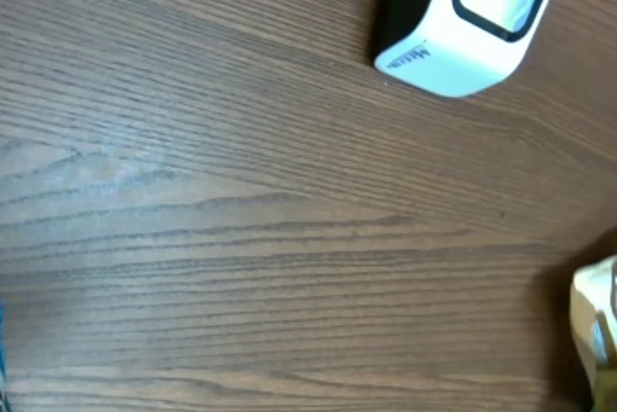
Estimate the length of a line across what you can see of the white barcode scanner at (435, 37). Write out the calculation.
Real size: about 9.9 cm
Edge pixels: (379, 37), (531, 37)
Apparent size = 531 - 379 = 152 px
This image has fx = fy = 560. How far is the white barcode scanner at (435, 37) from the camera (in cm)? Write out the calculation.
Depth = focal length * real size / apparent size = 560 * 9.9 / 152 = 36.5 cm
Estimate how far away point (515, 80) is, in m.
0.461
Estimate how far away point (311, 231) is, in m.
0.383
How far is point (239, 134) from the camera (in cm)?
35.0
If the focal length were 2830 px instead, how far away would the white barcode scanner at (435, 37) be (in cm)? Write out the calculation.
Depth = focal length * real size / apparent size = 2830 * 9.9 / 152 = 184.3 cm
